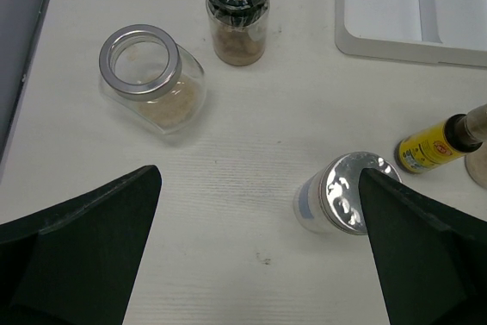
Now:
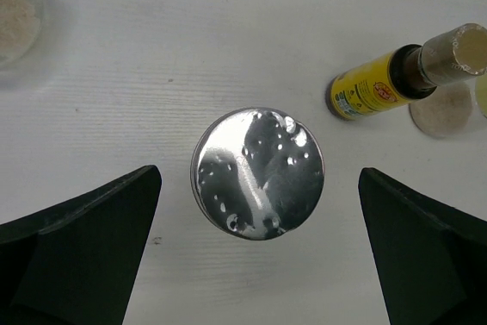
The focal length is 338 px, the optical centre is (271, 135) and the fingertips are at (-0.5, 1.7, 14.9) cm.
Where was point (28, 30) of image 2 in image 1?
[192, 109]
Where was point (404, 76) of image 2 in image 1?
[456, 136]
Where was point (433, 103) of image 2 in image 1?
[486, 160]
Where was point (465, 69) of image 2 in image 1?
out of view
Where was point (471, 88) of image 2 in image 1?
out of view
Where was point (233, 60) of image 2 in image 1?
[323, 128]
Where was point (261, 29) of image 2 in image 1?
[343, 106]
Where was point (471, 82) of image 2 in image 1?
out of view
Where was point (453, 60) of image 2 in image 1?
out of view
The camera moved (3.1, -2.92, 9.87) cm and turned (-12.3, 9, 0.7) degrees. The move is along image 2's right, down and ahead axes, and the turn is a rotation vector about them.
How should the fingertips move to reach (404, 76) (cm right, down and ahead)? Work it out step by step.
Match in image 1: (456, 136)
Lens distortion: small
Without the rotation = (456, 136) rotated by (12.3, -9, -0.7) degrees = (395, 63)
Parallax in y = 63 - 76 = -13 px
Pixels from centre = 63 - 135 = -72 px
Depth = (focal length × move down - pixels from centre × move ahead) / parallax = (338 × (-2.92) - (-72) × 9.87) / (-13) = (-986.96 - (-710.64)) / (-13) = -276.32 / (-13) = 21.3 cm
Right of the camera = (x - centre x) × depth / focal length = (404 - 271) × 21.3 / 338 = 8.4 cm
Down from the camera = (y - centre y) × depth / focal length = (76 - 135) × 21.3 / 338 = -3.7 cm
Offset = (right, down, depth) - fingertips = (8.4, -3.7, 21.3) - (-0.5, 1.7, 14.9) = (8.9, -5.4, 6.4) cm
Would the fingertips close on that exact spot? no
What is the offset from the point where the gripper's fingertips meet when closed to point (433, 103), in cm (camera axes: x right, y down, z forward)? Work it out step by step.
Match in image 1: (486, 160)
Lens distortion: small
Without the rotation = (486, 160) rotated by (12.3, -9, -0.7) degrees = (419, 86)
Parallax in y = 86 - 103 = -17 px
Pixels from centre = 86 - 135 = -49 px
Depth = (focal length × move down - pixels from centre × move ahead) / parallax = (338 × (-2.92) - (-49) × 9.87) / (-17) = (-986.96 - (-483.63)) / (-17) = -503.33 / (-17) = 29.6 cm
Right of the camera = (x - centre x) × depth / focal length = (433 - 271) × 29.6 / 338 = 14.2 cm
Down from the camera = (y - centre y) × depth / focal length = (103 - 135) × 29.6 / 338 = -2.8 cm
Offset = (right, down, depth) - fingertips = (14.2, -2.8, 29.6) - (-0.5, 1.7, 14.9) = (14.7, -4.5, 14.7) cm
Would the fingertips close on that exact spot? no
